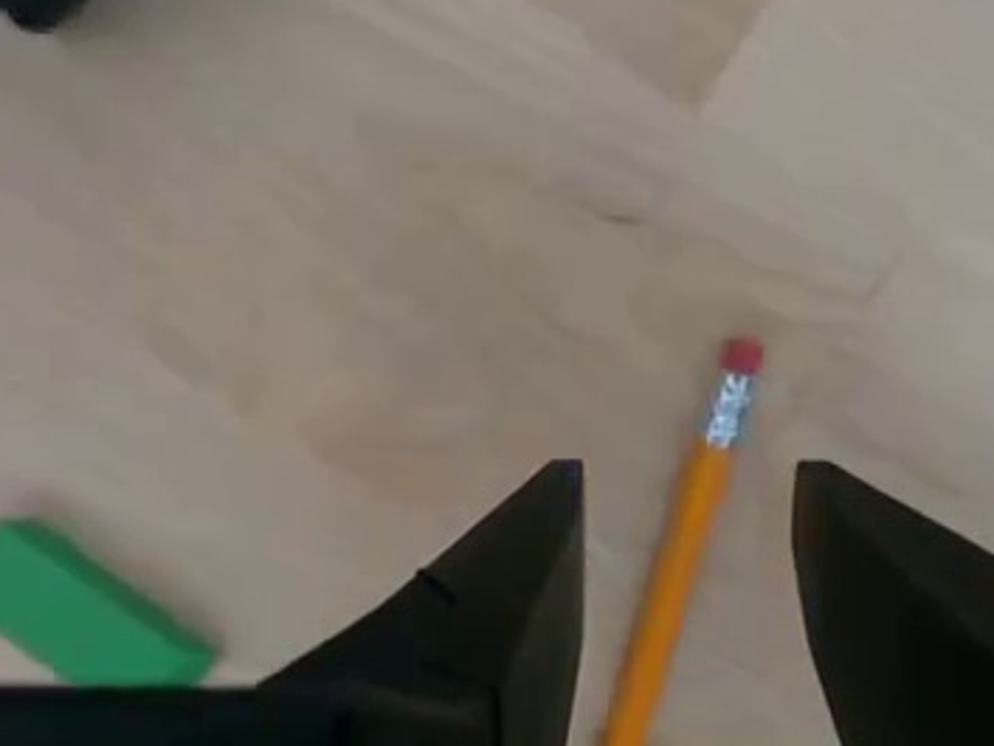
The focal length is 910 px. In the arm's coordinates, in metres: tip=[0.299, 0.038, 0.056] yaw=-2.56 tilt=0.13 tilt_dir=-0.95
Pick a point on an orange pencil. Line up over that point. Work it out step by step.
Orange pencil: pixel (741, 361)
Where the gripper would land: (656, 356)
Gap right in the image ≈ 0.016 m
Gap up in the image ≈ -0.001 m
Image right, in the arm's axes = (cos(yaw), sin(yaw)) = (cos(-2.56), sin(-2.56)) = (-0.836, -0.549)
Image up, in the arm's axes = (-sin(yaw), cos(yaw)) = (0.549, -0.836)
Move = gap right × image right + gap up × image up = 0.016 × (-0.836, -0.549) + (-0.001) × (0.549, -0.836) = (-0.014, -0.008) m
Goal = tip + move = (0.299, 0.038) + (-0.014, -0.008) = (0.285, 0.030) m
Length of the move = √((-0.014)² + (-0.008)²) = 0.016 m
Already lined up (within 0.02 m)? 0.016 < 0.02, so yes
